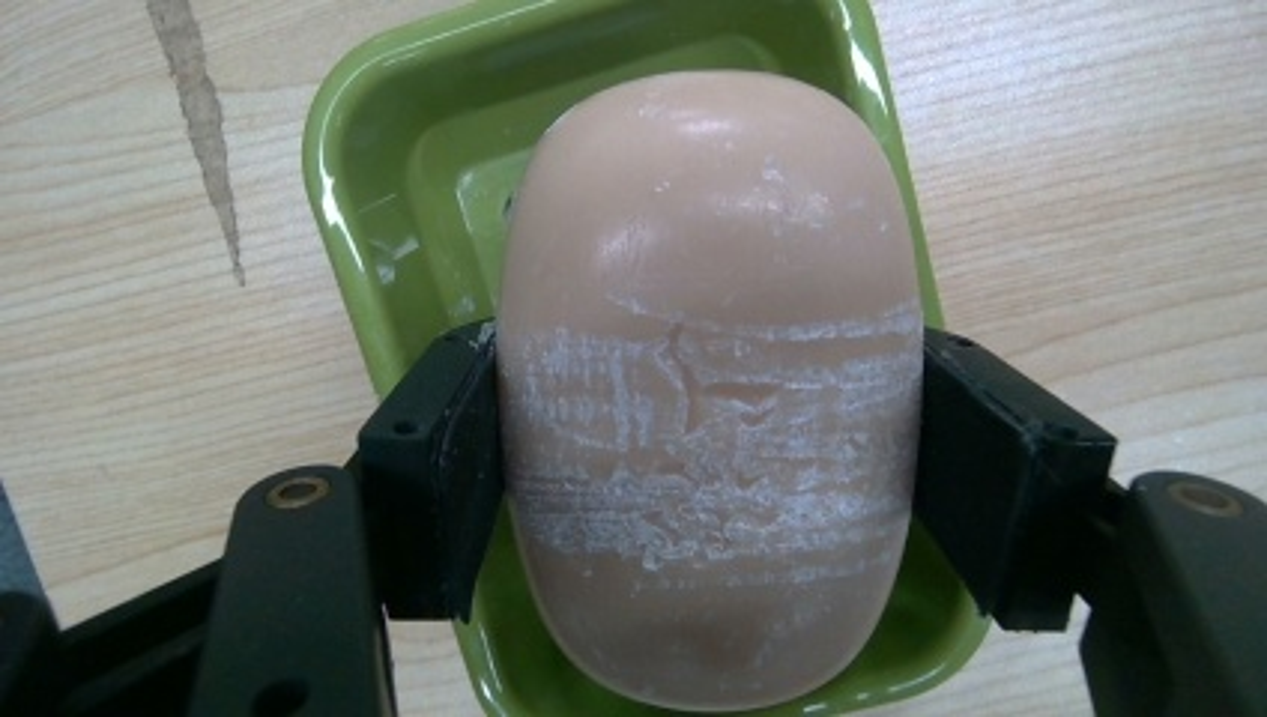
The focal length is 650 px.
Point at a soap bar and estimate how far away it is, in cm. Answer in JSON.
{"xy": [709, 321], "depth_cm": 6.9}
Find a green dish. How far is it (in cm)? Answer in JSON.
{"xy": [440, 97], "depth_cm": 11.0}
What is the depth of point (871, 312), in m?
0.072
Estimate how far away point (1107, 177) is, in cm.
13.2
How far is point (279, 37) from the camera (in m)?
0.135
